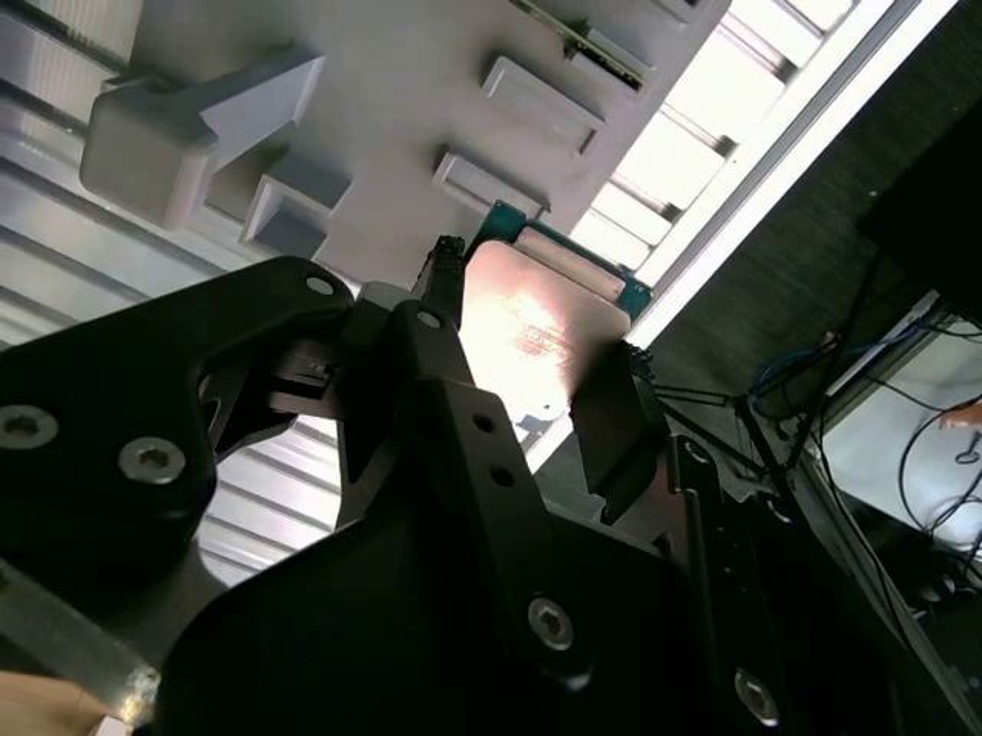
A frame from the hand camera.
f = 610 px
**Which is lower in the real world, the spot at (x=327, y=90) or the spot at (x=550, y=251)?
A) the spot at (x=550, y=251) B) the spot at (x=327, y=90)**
B)

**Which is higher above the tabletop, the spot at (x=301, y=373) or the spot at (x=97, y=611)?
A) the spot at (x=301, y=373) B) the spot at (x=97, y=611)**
B)

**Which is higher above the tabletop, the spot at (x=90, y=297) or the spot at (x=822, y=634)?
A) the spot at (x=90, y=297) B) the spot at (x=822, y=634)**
B)

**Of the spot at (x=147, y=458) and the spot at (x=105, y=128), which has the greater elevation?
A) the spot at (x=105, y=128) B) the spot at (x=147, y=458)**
B)

